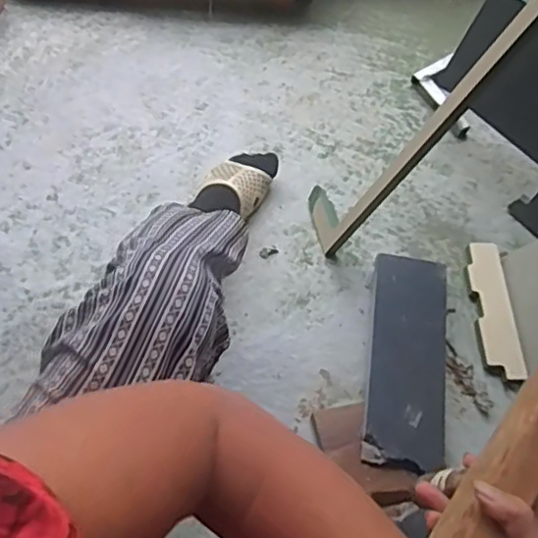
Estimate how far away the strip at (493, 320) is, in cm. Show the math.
Edges: (476, 242), (509, 381)
Actual size ~ 19.5 cm
Size in pixels = sqrt((509 - 476)**2 + (381 - 242)**2) = 143 px
Focal length ~ 620 px
Depth = focal length * actual size / size in pixels = 620 * 19.5 / 143 = 84.5 cm
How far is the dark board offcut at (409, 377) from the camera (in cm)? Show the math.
Edges: (415, 258), (402, 468)
Actual size ~ 26.8 cm
Size in pixels = sqrt((415 - 402)**2 + (468 - 258)**2) = 210 px
Depth = focal length * actual size / size in pixels = 620 * 26.8 / 210 = 79.1 cm
